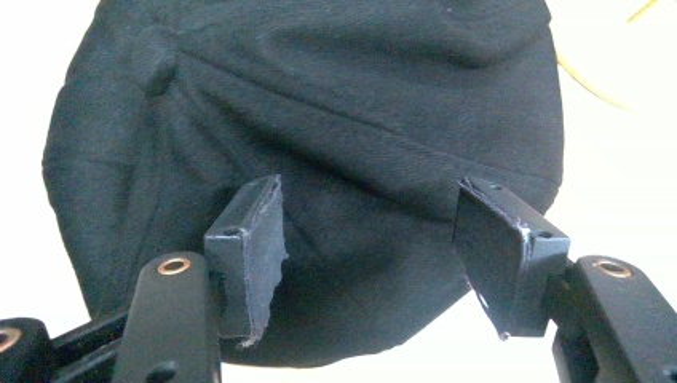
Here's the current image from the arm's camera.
How far would I have to move to get from pixel (186, 155) to pixel (673, 161) in a straight line (centimeters)? Use a full sentence.
Answer: Taking depth into account, pixel (186, 155) and pixel (673, 161) are 31.1 cm apart.
How far would I have to move to get from pixel (43, 51) to pixel (174, 109) in a straight line (centimeters)? Use a full sentence.
Answer: Taking depth into account, pixel (43, 51) and pixel (174, 109) are 12.5 cm apart.
How far would I have to move to get from pixel (165, 227) to pixel (444, 184) in a straight line (centimeters)? Use a full sentence.
Answer: Taking depth into account, pixel (165, 227) and pixel (444, 184) are 9.7 cm apart.
From where this photo was taken, how far away is pixel (165, 227) (centimeters)? Use a full sentence.
Answer: Measured from the camera, pixel (165, 227) is 11.2 cm away.
Need the farther of pixel (673, 161) and pixel (56, 345) from the camera. Use a full sentence.
Answer: Seen from the camera, of pixel (673, 161) and pixel (56, 345) the further one is pixel (673, 161).
